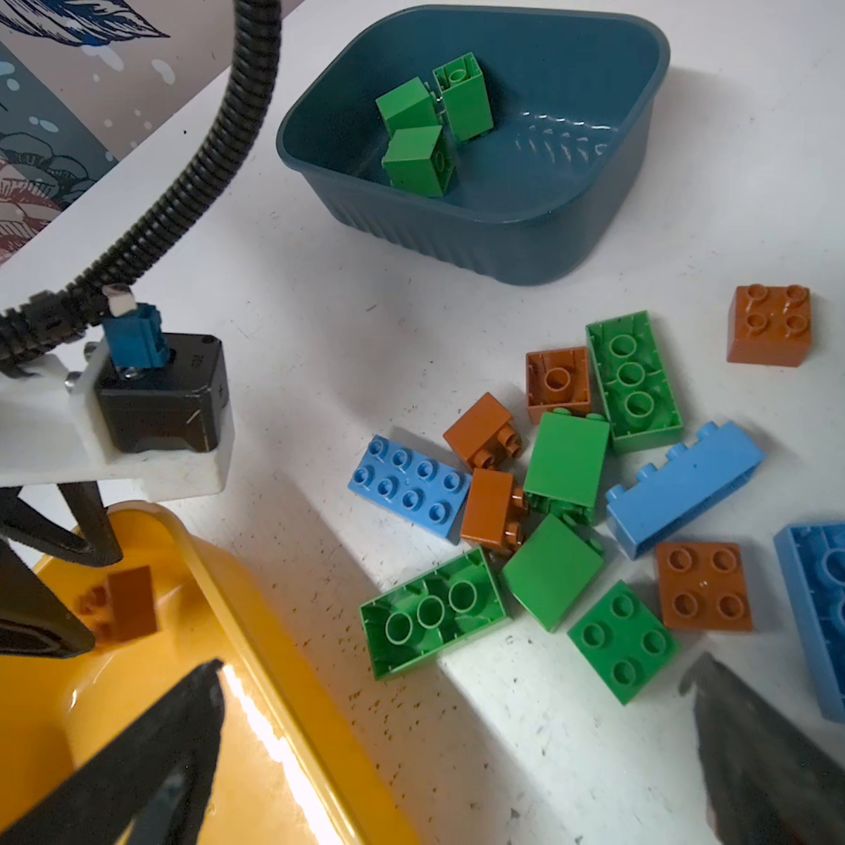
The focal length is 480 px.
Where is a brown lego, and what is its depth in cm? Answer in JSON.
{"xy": [769, 312], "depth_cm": 23.2}
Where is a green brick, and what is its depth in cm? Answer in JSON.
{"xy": [638, 400], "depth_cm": 23.2}
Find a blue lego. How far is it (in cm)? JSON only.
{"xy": [708, 470], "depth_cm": 19.7}
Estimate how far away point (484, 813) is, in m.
0.195
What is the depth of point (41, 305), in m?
0.124
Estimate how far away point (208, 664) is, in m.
0.092
